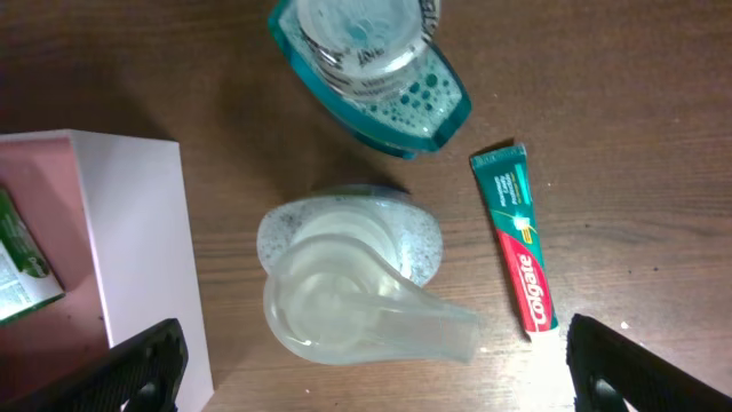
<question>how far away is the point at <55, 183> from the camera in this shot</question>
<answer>approx. 26.3 cm</answer>
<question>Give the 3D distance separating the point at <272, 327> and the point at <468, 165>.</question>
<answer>approx. 19.1 cm</answer>
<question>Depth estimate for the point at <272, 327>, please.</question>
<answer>approx. 9.9 cm</answer>
